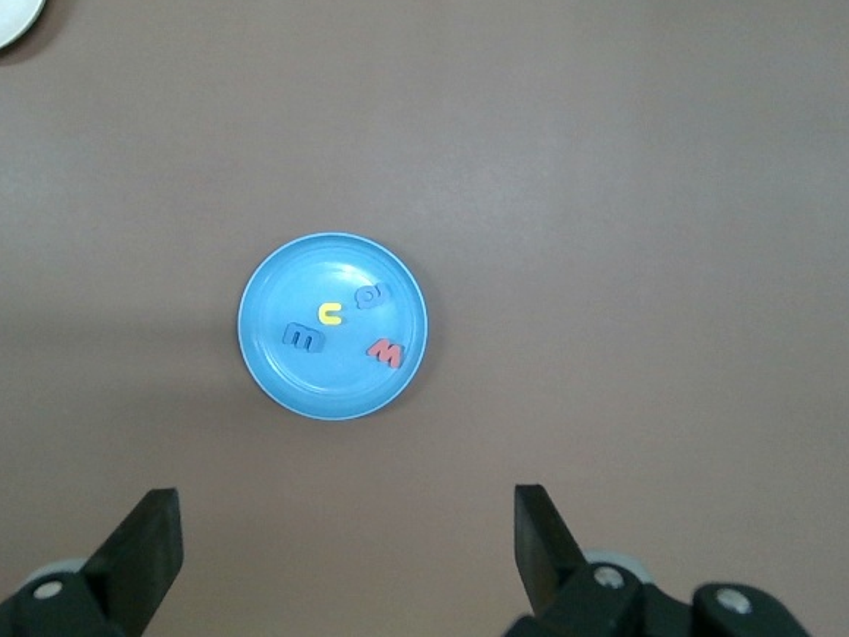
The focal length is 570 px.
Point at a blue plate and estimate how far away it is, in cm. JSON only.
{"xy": [333, 322], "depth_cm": 60.7}
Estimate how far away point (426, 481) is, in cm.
62.7
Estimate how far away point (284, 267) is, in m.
0.60
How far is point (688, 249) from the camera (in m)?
0.61
